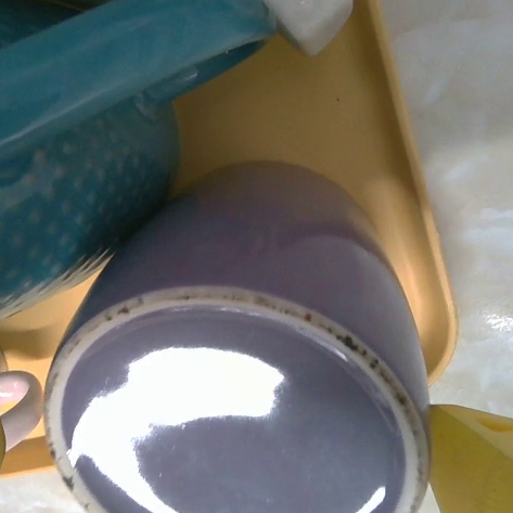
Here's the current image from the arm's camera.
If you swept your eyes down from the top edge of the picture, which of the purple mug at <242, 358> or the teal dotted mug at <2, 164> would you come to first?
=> the teal dotted mug
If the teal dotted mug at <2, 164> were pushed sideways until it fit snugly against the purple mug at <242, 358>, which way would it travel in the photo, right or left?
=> right
